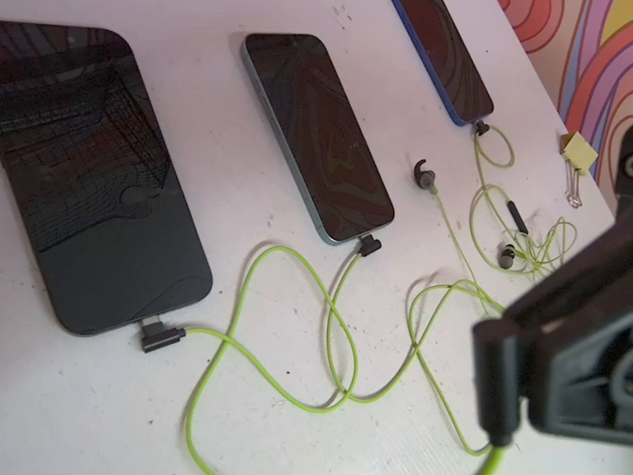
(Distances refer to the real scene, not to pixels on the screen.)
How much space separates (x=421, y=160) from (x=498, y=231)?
0.382 ft

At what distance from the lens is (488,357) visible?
6.6 cm

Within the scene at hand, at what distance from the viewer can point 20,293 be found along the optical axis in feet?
0.671

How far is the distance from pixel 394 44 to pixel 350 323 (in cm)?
26.6

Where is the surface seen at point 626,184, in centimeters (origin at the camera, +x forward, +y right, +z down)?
(12.1, 9.5, -1.5)

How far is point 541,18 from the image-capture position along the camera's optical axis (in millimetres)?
596

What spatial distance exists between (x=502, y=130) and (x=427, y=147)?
13.7cm

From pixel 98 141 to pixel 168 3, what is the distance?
0.370ft

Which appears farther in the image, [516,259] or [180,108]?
[516,259]

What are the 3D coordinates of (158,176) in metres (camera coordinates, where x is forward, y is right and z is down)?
(0.248, -0.083, -0.030)

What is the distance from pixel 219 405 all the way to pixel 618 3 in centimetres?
63.9

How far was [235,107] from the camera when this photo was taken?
11.74 inches

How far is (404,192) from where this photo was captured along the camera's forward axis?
35.2 centimetres

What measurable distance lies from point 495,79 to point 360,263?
32.3 centimetres

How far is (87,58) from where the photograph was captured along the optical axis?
25.3 cm

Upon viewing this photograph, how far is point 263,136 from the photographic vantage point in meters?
0.301

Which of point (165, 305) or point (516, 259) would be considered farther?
point (516, 259)

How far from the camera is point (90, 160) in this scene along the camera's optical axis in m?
0.234

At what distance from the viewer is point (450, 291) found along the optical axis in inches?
13.36

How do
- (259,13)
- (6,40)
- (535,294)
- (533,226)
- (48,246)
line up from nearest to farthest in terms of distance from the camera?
(535,294), (48,246), (6,40), (259,13), (533,226)

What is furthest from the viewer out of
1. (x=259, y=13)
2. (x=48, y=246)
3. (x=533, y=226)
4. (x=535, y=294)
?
(x=533, y=226)

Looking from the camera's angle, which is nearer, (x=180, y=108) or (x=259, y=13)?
(x=180, y=108)

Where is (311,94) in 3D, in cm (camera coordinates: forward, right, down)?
(32.5, -0.1, -9.6)
